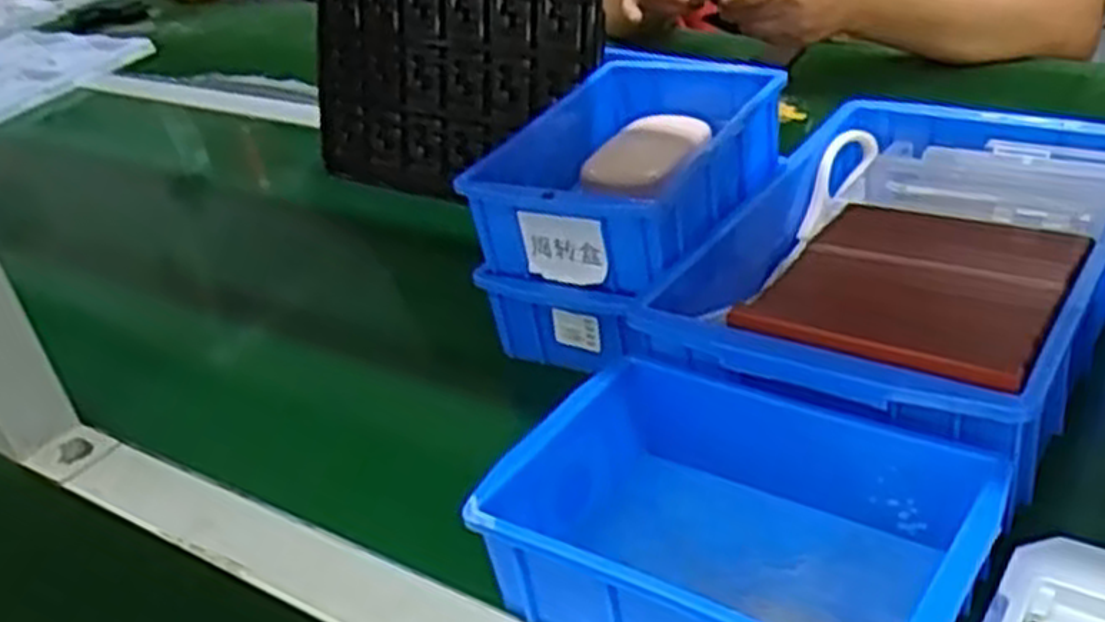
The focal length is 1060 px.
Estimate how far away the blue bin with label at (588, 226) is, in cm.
68.2
